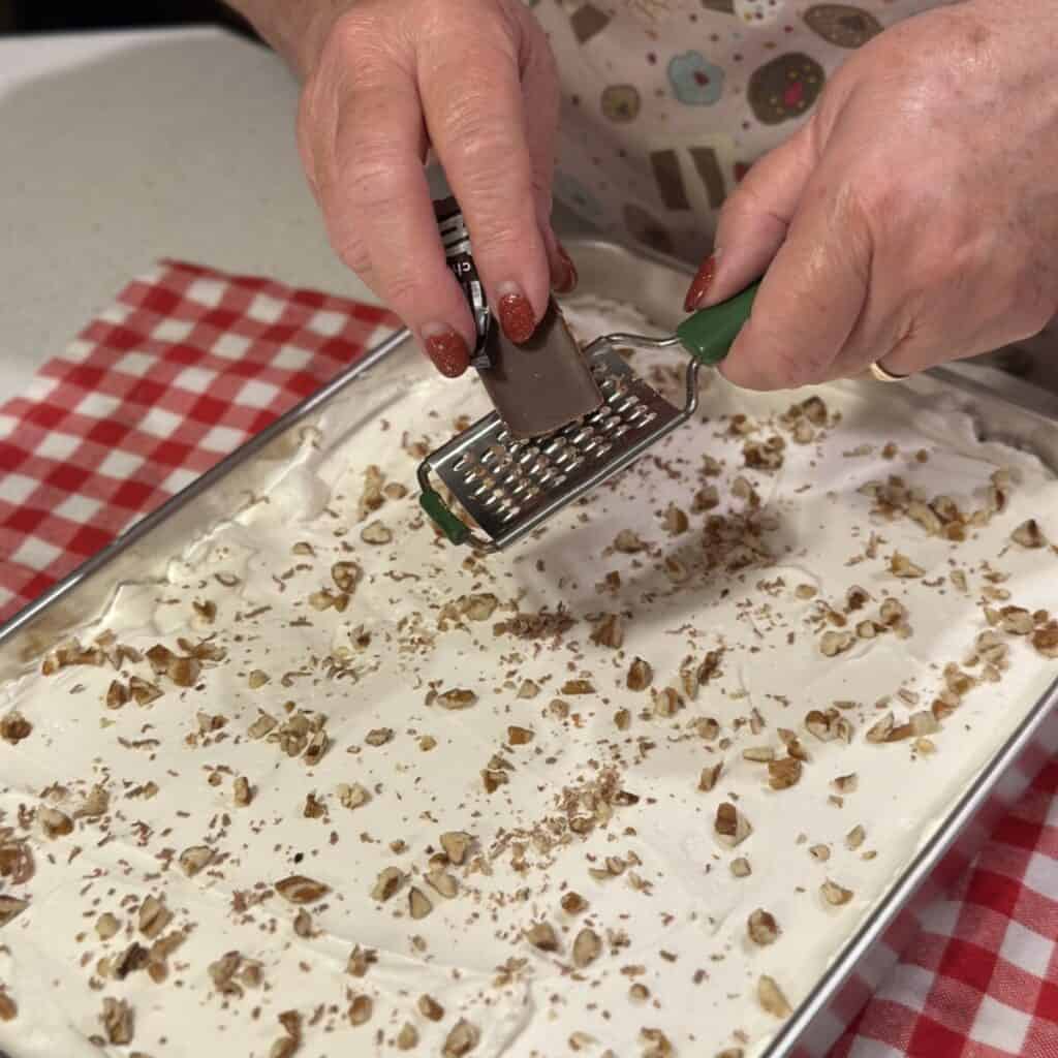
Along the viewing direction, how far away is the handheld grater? About 60.3 centimetres.
